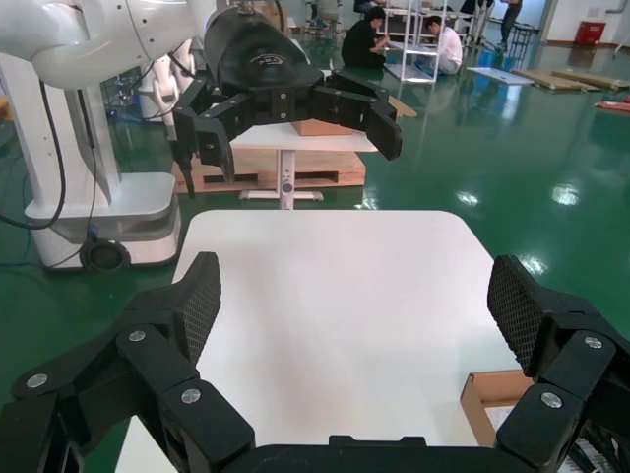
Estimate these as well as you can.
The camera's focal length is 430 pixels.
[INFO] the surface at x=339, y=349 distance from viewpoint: 61.3 cm
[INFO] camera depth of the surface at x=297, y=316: 67.1 cm
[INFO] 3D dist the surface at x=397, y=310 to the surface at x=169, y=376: 61.2 cm
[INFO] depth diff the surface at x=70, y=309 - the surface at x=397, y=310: 106.8 cm
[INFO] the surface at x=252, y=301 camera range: 70.4 cm
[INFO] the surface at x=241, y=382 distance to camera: 57.1 cm
